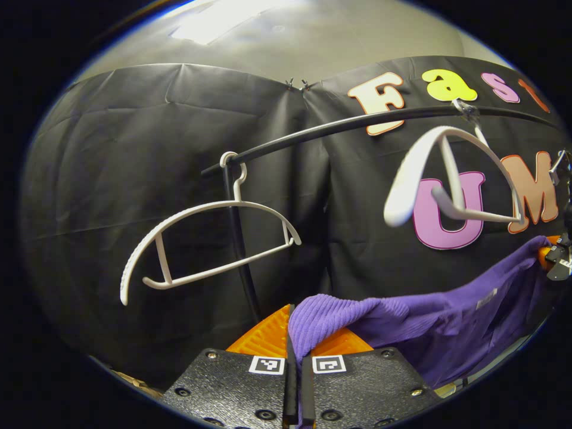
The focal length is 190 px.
In this picture, how far from the camera is the spot at [356, 114]?
A) 17.5 inches
B) 26.8 inches
-> B
The black curved rail at [335, 126] is how far from the spot at [240, 293]?
A) 4.2 inches
B) 1.9 inches
C) 20.1 inches
D) 9.2 inches
-> C
Let me know the depth of the black curved rail at [335, 126].
A) 17.0 inches
B) 8.2 inches
-> B
Depth check: is the spot at [240, 293] in front of the spot at [367, 230] from the camera's point of view?
A) No
B) Yes
-> B
40 inches — is the spot at [438, 252] closer than that to the camera?
A) Yes
B) No
-> A
Please report the distance between the lens and the spot at [238, 100].
A) 23.2 inches
B) 50.9 inches
C) 10.5 inches
-> A
How far into the scene is the spot at [218, 260], counting from the camera?
A) 34.3 inches
B) 63.1 inches
C) 10.1 inches
D) 18.6 inches
-> D
Compute the depth of the spot at [383, 104] in camera coordinates.
A) 45.6 inches
B) 11.3 inches
C) 22.7 inches
D) 5.6 inches
-> C
